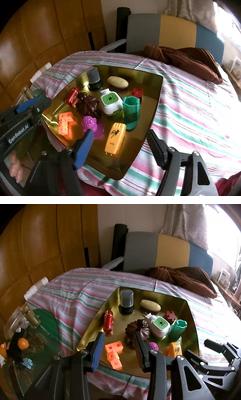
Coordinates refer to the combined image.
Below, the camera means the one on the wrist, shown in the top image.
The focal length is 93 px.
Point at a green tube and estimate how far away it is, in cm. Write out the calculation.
Location: (131, 111)
Edge pixels: (131, 95), (132, 130)
Apparent span = √((132 − 131)² + (130 − 95)²) = 35 px
Real span ≈ 7.4 cm
Depth = focal length × real span / apparent span = 93 × 7.4 / 35 = 19.7 cm
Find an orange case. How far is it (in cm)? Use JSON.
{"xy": [115, 139], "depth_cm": 16.1}
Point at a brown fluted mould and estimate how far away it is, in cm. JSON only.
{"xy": [87, 105], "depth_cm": 21.7}
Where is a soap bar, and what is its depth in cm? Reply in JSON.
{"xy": [117, 81], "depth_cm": 28.0}
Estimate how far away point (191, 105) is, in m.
0.237
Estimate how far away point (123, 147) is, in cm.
18.5
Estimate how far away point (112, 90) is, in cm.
29.8
